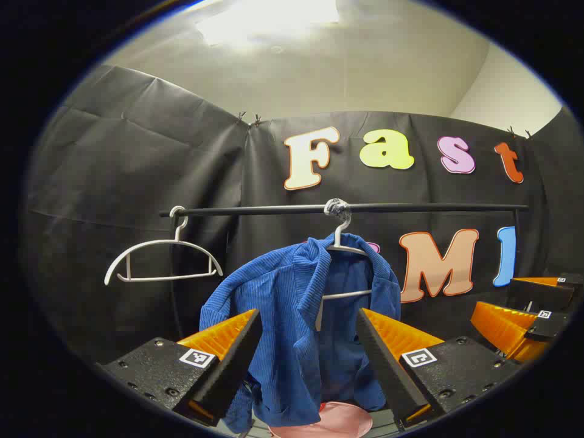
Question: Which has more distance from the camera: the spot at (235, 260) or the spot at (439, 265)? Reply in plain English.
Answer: Of the spot at (439, 265) and the spot at (235, 260), the camera is farther from the spot at (235, 260).

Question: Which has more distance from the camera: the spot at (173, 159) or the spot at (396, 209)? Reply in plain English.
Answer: Of the spot at (396, 209) and the spot at (173, 159), the camera is farther from the spot at (173, 159).

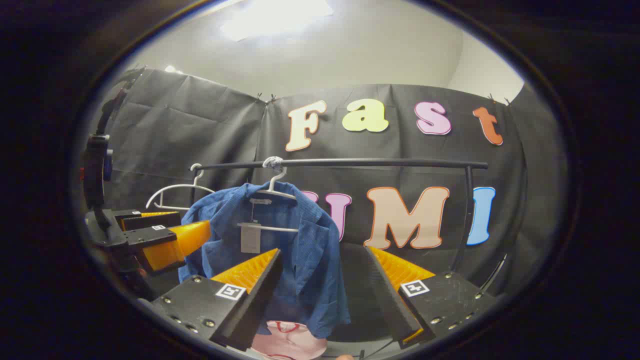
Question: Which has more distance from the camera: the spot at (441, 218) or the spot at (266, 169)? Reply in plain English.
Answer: Of the spot at (266, 169) and the spot at (441, 218), the camera is farther from the spot at (266, 169).

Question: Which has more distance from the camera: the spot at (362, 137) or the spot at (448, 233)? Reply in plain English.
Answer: Of the spot at (448, 233) and the spot at (362, 137), the camera is farther from the spot at (362, 137).

